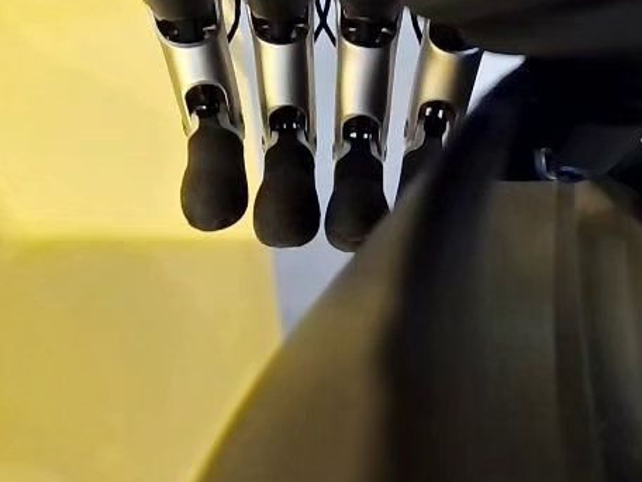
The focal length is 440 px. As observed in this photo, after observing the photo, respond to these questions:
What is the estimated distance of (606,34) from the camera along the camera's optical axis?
76mm

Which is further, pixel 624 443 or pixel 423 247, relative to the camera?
pixel 423 247

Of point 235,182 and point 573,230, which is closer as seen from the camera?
point 573,230

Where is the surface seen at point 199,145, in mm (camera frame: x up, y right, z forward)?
(26, -33, 118)

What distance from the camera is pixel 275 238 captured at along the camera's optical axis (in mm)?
111

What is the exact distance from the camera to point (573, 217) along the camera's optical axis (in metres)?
0.078

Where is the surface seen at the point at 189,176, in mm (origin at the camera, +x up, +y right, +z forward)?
(19, -39, 129)

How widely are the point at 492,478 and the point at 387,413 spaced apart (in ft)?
0.050

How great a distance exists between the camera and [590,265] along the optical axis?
63mm

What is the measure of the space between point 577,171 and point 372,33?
61mm

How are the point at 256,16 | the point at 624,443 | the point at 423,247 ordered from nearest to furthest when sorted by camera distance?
the point at 624,443
the point at 423,247
the point at 256,16

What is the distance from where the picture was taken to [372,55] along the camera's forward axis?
0.108 meters

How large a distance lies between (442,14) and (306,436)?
75 millimetres

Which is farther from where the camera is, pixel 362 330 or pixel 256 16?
pixel 256 16

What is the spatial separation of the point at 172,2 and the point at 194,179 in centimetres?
4.0

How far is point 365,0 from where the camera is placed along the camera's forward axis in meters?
0.091

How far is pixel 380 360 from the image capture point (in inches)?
2.06

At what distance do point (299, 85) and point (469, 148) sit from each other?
5.0 cm

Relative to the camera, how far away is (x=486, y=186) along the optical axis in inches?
3.12

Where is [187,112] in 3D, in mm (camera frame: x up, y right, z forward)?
(39, -41, 134)

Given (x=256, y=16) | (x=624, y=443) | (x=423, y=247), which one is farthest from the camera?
(x=256, y=16)

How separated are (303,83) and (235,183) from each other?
0.115ft

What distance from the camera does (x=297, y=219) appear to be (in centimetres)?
9.5
